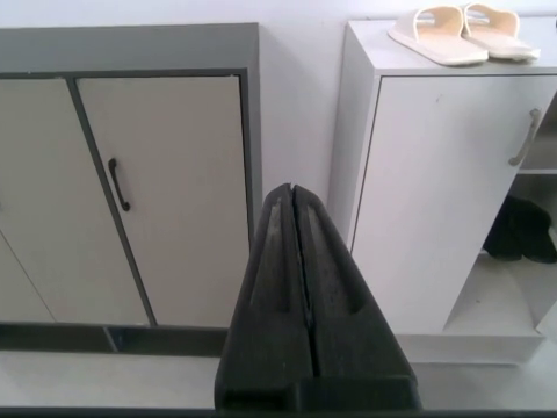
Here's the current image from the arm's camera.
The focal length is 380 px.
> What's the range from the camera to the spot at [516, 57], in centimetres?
Estimated at 61.3 centimetres.
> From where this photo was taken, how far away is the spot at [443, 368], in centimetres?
About 112.5 centimetres.
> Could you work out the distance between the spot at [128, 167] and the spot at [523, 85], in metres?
Estimated: 0.660 metres.
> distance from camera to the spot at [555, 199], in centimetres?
Roughly 97.8 centimetres from the viewpoint.
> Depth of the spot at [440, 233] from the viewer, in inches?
31.7 inches.
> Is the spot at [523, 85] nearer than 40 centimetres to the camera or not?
no
